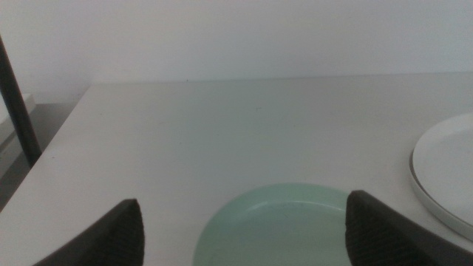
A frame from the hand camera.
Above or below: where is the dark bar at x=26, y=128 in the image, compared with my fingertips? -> above
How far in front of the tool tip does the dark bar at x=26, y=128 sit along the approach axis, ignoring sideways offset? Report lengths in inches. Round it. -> 12 in
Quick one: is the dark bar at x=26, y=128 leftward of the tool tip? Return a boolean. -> true
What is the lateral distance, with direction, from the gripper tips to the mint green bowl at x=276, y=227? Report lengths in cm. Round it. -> right: 3 cm
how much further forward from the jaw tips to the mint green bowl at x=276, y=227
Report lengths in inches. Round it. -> 6 in
